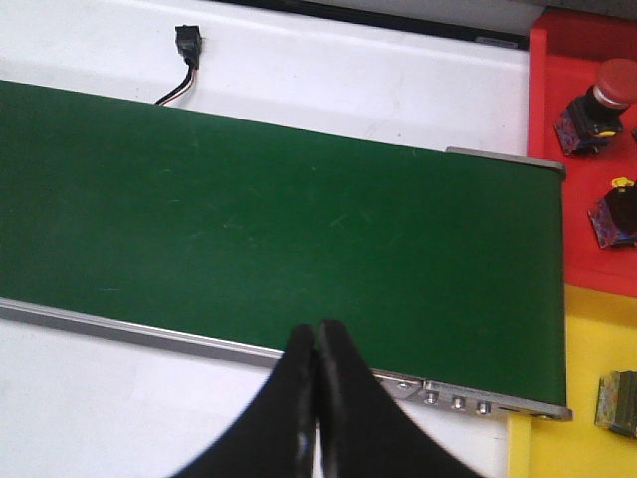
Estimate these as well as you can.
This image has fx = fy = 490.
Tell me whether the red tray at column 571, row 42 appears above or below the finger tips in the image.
above
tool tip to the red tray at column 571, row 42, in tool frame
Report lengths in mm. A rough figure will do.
219 mm to the right, 71 mm up, 367 mm forward
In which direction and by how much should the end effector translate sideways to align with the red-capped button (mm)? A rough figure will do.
205 mm to the right
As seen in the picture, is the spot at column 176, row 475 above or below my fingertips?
below
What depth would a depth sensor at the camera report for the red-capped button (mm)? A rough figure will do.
342 mm
